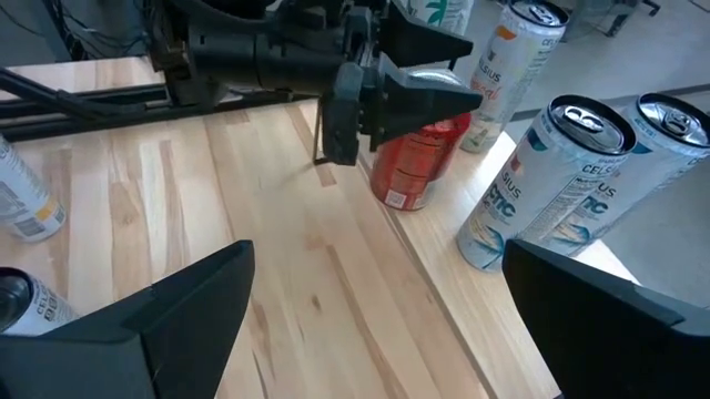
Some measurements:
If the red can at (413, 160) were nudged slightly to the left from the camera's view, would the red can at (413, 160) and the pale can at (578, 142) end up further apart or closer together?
Further apart
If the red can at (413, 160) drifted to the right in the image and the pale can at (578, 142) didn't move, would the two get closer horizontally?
Yes
